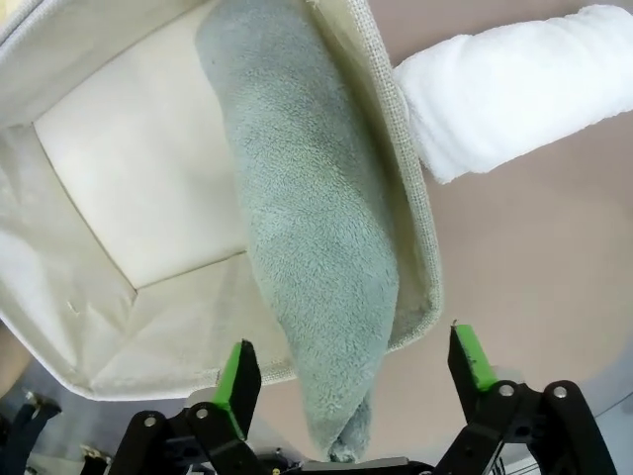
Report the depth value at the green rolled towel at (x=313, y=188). 14.9 centimeters
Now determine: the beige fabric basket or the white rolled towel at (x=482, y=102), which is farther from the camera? the beige fabric basket
